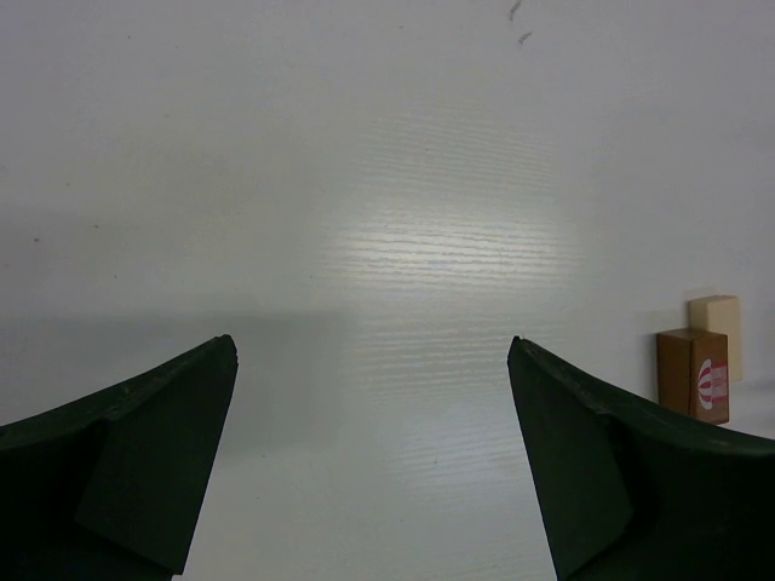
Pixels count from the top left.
1. The pale block at pixel (x=711, y=314) within 100 millimetres of the fingers' ends? Answer yes or no.
no
